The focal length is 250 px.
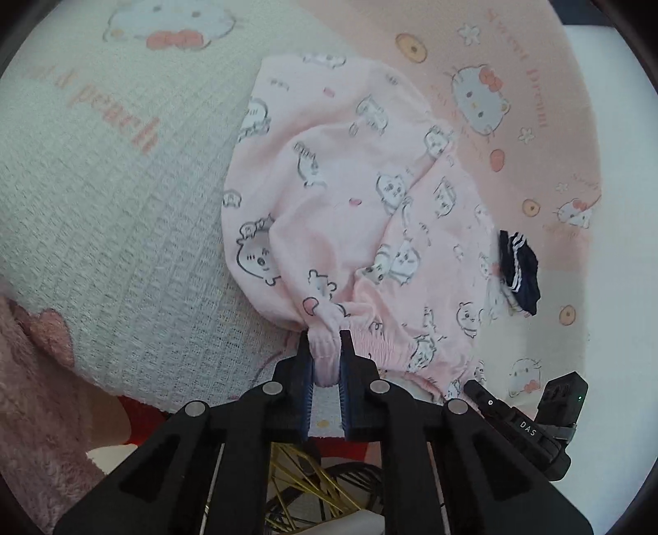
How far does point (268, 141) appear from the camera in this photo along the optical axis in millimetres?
116

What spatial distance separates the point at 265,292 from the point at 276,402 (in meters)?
0.050

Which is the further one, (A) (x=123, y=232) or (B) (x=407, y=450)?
(A) (x=123, y=232)

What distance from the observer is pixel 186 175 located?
0.327 ft

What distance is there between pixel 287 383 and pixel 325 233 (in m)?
0.079

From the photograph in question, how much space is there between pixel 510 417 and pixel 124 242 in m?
0.275

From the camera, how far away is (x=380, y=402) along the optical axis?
67 mm

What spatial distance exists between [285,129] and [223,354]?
4.74 inches

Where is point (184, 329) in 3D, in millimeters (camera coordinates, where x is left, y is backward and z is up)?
(62, -97, -24)

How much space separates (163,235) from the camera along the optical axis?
93 millimetres

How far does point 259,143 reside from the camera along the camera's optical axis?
0.371 ft

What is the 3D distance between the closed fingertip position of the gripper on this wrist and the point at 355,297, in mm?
28

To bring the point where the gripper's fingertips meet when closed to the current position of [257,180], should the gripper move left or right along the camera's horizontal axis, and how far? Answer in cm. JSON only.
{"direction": "left", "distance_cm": 3.2}

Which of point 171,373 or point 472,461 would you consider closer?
point 472,461

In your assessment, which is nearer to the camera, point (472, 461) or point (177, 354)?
point (472, 461)

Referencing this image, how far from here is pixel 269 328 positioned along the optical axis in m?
0.121

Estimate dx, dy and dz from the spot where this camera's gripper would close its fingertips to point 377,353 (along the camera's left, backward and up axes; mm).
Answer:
(-30, -6, -11)

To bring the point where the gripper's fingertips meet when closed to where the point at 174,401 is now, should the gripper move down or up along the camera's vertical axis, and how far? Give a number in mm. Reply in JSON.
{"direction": "down", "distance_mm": 24}

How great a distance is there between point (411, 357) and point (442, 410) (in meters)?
0.093

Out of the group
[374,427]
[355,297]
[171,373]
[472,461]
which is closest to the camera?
[472,461]

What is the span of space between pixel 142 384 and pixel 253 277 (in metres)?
0.073

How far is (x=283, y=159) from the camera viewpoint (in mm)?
117

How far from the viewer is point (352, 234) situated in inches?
5.62

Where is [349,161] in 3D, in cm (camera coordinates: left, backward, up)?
(-1.5, -14.9, 7.1)

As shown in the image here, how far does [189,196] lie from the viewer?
10.1 centimetres

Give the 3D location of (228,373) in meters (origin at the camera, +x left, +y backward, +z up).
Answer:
(0.046, -0.107, -0.047)

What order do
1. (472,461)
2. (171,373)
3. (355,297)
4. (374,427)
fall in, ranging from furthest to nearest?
(355,297) → (171,373) → (374,427) → (472,461)
